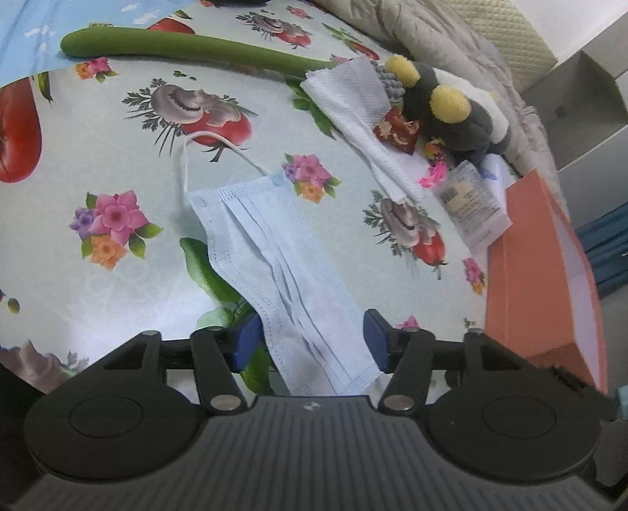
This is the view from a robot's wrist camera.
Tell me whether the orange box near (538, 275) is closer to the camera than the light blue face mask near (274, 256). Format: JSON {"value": false}
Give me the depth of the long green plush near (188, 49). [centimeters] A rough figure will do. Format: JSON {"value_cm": 24}
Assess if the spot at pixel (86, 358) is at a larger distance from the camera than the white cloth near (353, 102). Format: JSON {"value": false}
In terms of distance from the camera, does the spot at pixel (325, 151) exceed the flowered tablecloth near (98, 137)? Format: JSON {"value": true}
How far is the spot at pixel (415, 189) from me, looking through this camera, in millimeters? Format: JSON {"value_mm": 332}
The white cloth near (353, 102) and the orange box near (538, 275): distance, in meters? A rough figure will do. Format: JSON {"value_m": 0.32}
